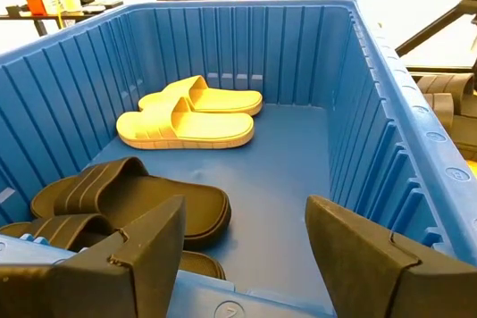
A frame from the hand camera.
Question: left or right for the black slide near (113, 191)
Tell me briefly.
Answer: Left, as far as I can tell.

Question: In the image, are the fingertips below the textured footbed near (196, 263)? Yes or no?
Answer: No.

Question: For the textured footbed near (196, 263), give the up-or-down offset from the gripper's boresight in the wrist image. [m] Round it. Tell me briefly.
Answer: Roughly 0.14 meters down.

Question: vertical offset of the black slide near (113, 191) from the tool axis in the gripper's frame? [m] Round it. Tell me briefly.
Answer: Go 0.10 meters down.

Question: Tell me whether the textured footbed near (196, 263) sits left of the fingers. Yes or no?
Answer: Yes

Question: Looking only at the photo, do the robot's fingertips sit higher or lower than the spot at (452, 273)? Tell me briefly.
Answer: The robot's fingertips are higher in the photo.

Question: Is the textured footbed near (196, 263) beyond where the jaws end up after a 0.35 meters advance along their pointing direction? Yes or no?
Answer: No

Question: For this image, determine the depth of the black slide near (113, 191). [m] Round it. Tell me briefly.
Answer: Roughly 0.36 meters from the viewpoint.

